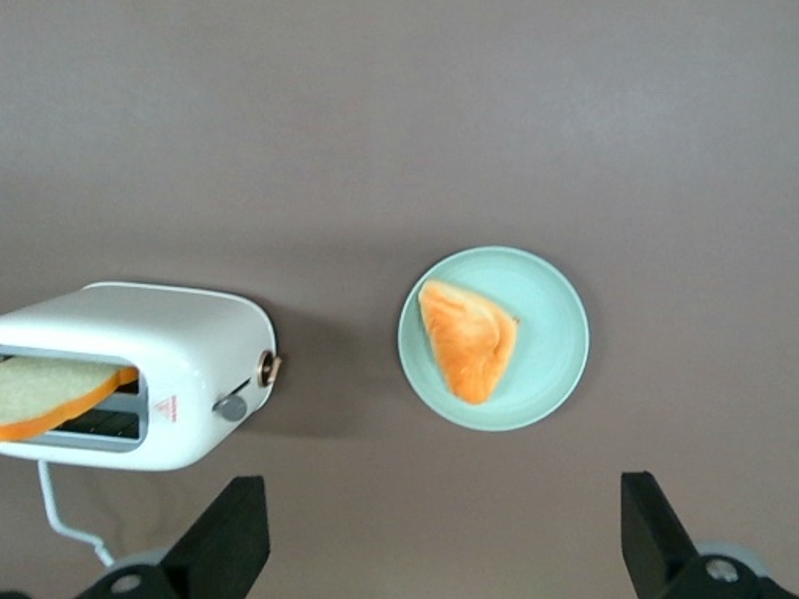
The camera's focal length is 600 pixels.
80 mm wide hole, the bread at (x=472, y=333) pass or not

Nope.

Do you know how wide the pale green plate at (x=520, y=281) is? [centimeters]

Best guess: 20.1 cm.

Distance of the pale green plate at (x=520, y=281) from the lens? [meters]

Depth: 0.636 m.

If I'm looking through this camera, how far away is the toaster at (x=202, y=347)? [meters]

The depth is 0.528 m.

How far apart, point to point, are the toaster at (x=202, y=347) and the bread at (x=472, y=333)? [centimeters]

approx 24.9 cm

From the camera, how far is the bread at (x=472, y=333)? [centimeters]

Roughly 60.8 cm.

